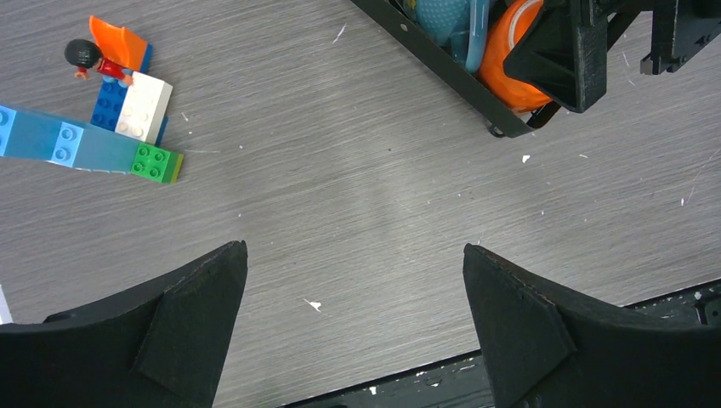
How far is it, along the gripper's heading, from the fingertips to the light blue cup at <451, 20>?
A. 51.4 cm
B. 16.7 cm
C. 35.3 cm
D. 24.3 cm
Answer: D. 24.3 cm
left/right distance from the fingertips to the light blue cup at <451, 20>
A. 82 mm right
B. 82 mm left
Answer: A. 82 mm right
